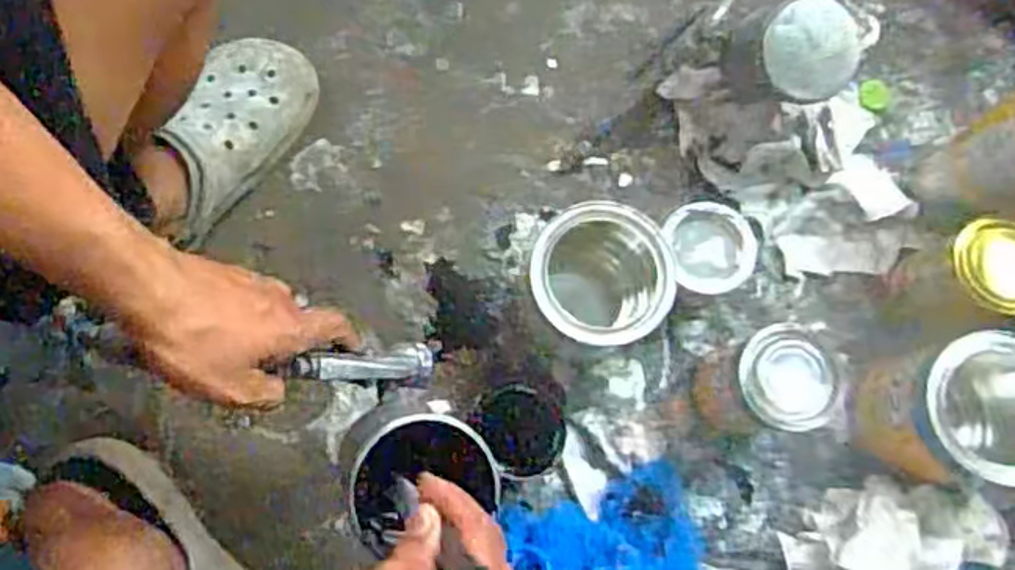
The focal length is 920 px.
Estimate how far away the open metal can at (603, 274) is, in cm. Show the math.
Edge pixels: (527, 274), (676, 275)
Physical size ≈ 11.9 cm
Size in the image = √((676 - 527)² + (275 - 274)²) = 149 px
Depth = focal length · physical size / size in the image = 920 · 11.9 / 149 = 73.5 cm
